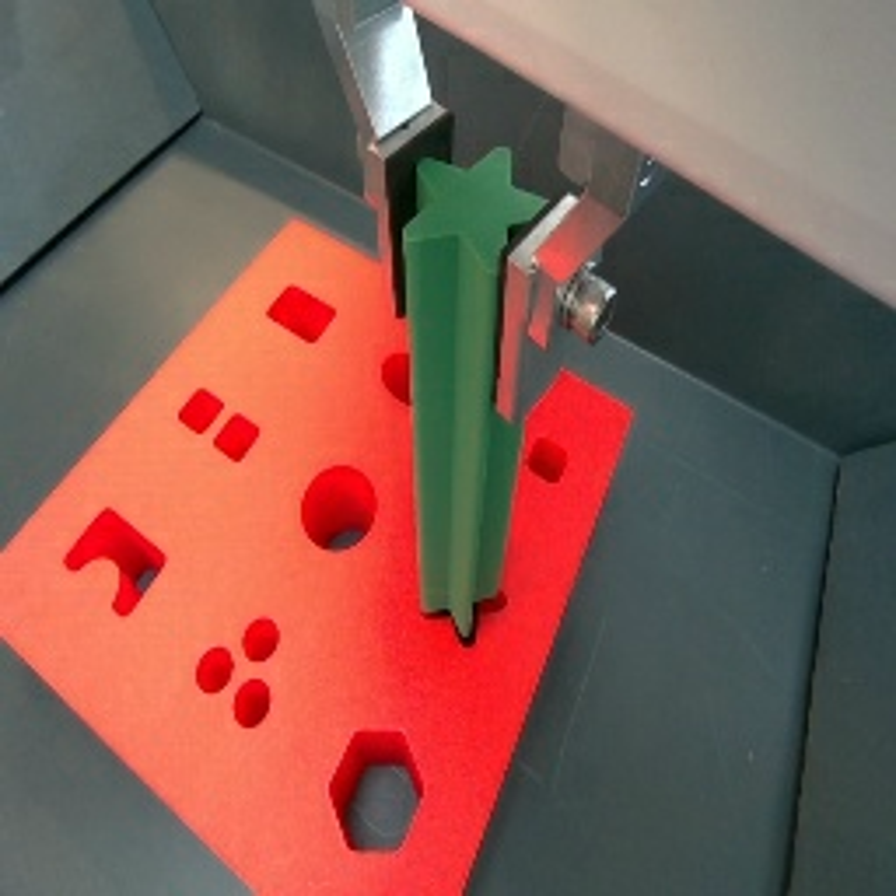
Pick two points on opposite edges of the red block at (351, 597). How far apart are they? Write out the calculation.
Real size ≈ 22.9 cm
Endpoints: (92, 449), (529, 699)
Size in the image = sqrt((529 - 92)^2 + (699 - 449)^2) = 503 px
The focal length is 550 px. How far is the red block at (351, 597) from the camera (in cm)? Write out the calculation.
Distance from the camera = focal length * real size / size in the image = 550 * 22.9 / 503 = 25.0 cm
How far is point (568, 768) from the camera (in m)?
0.261
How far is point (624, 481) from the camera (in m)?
0.332
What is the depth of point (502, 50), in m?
0.086
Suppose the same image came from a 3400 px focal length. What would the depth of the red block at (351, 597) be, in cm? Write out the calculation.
Distance from the camera = focal length * real size / size in the image = 3400 * 22.9 / 503 = 154.8 cm
